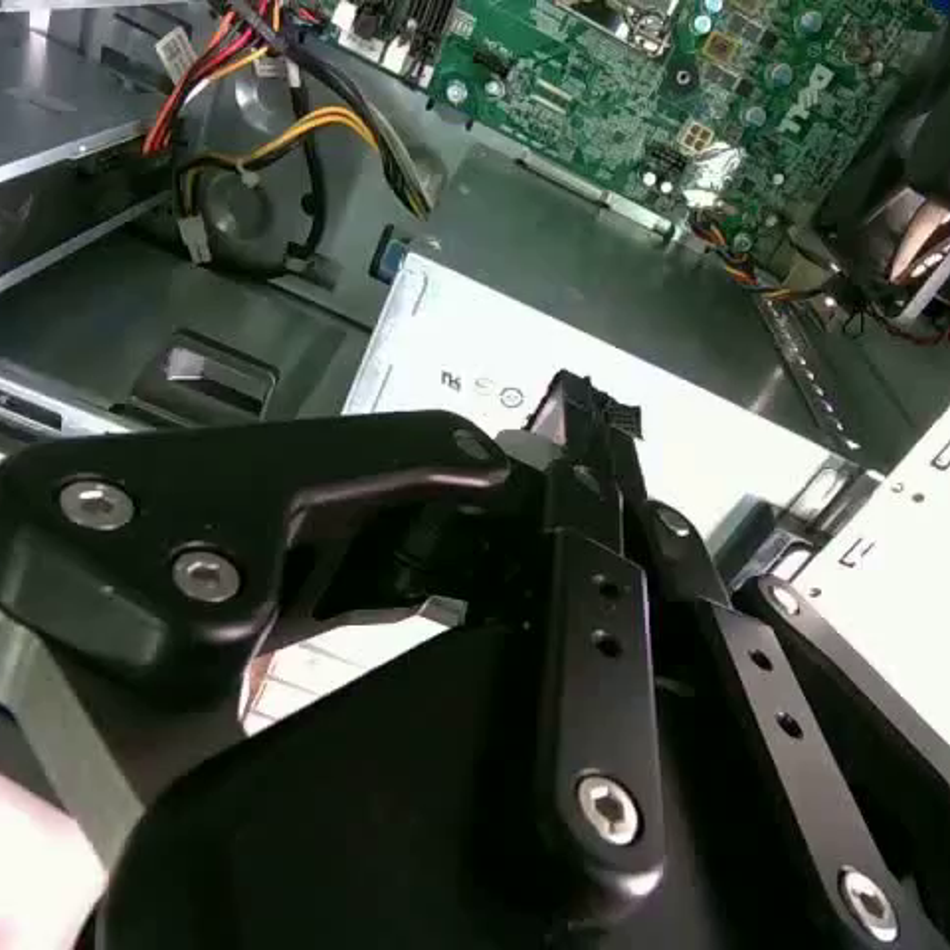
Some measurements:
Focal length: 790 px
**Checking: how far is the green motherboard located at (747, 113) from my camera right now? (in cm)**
29.6 cm

